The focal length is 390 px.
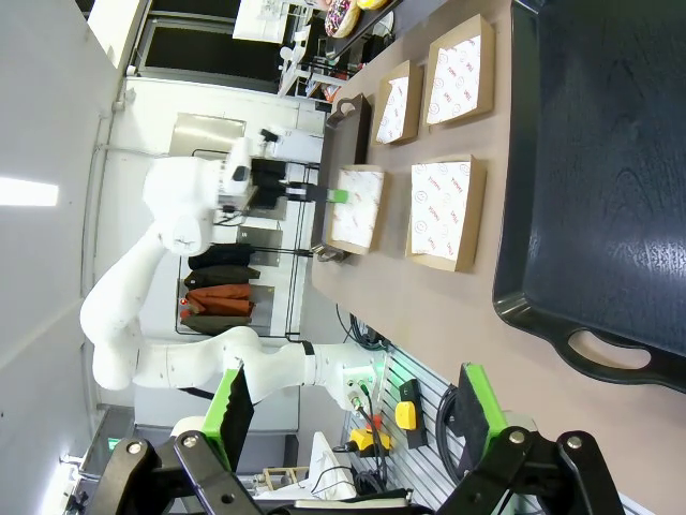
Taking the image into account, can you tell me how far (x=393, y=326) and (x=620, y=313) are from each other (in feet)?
1.37

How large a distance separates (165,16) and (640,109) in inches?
198.27

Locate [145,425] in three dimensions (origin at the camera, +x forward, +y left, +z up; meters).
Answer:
(3.746, 2.243, -1.783)

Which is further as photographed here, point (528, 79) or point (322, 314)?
point (322, 314)

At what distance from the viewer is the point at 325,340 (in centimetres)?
374.3

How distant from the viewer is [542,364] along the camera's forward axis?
1.130 ft

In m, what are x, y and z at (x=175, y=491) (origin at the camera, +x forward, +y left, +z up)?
(0.088, 0.047, -0.062)

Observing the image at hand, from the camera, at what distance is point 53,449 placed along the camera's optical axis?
2.37 metres

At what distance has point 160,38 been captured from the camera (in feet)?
12.00

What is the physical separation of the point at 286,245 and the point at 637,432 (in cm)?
427.7

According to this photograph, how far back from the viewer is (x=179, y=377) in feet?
2.69

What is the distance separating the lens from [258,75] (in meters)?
4.07

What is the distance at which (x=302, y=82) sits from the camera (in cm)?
350.6

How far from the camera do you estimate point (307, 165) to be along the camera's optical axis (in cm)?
442.9

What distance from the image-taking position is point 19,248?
1988 millimetres

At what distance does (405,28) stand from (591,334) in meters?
2.74

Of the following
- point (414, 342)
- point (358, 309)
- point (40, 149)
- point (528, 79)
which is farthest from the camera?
point (40, 149)

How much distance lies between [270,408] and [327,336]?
1.53 metres

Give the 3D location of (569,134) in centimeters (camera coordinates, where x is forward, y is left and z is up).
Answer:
(32.0, -22.1, 12.9)

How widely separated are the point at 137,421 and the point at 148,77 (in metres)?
3.88

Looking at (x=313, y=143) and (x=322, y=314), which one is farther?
(x=313, y=143)

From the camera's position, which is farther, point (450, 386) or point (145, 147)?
point (145, 147)

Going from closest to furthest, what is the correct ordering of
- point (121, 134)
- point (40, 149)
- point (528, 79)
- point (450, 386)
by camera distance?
1. point (528, 79)
2. point (450, 386)
3. point (40, 149)
4. point (121, 134)
